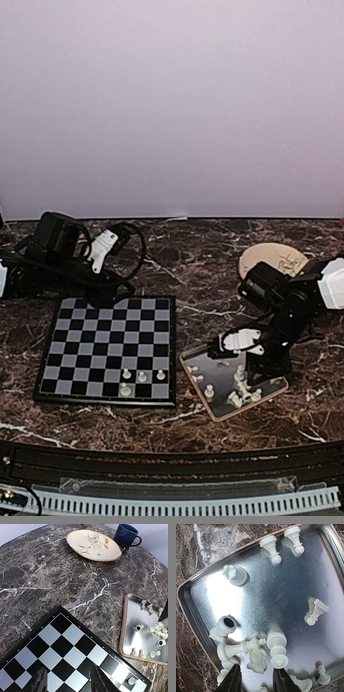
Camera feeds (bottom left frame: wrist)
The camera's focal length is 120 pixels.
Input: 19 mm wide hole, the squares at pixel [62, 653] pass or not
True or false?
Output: False.
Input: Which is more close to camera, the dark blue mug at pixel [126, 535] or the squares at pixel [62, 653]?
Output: The squares.
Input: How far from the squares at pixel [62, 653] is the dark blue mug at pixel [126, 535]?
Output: Just about 47.9 cm.
